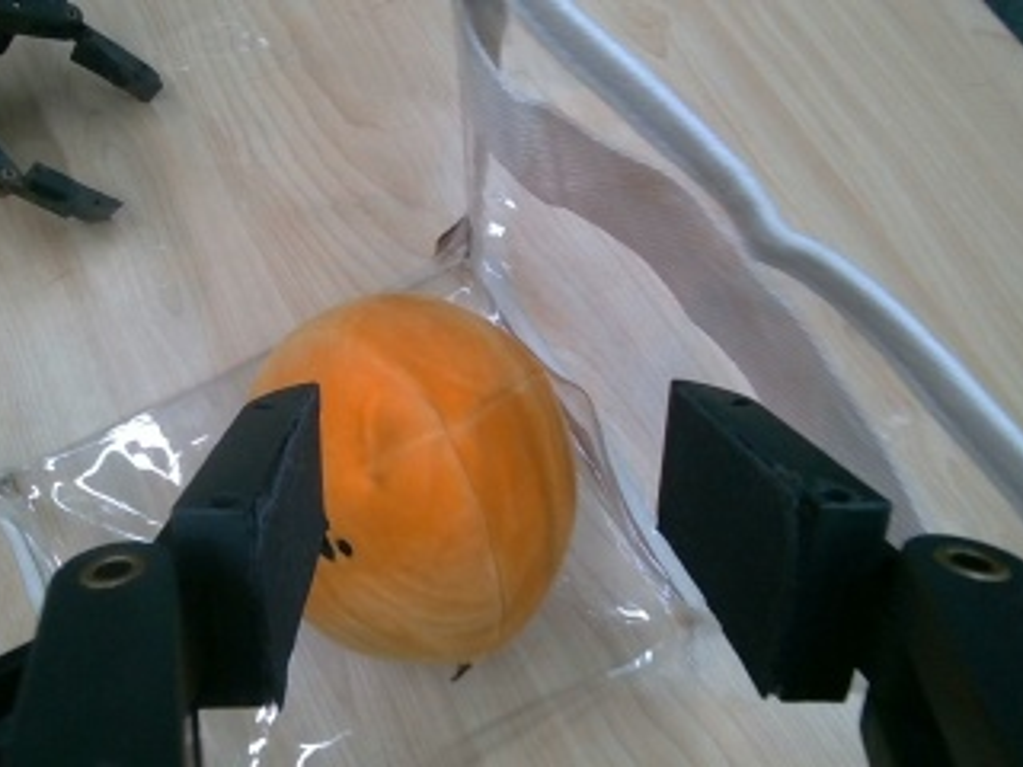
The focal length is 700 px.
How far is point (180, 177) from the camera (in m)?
0.349
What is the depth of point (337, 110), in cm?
36.1
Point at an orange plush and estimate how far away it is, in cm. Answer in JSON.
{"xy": [445, 449], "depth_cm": 18.7}
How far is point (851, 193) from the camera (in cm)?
35.6
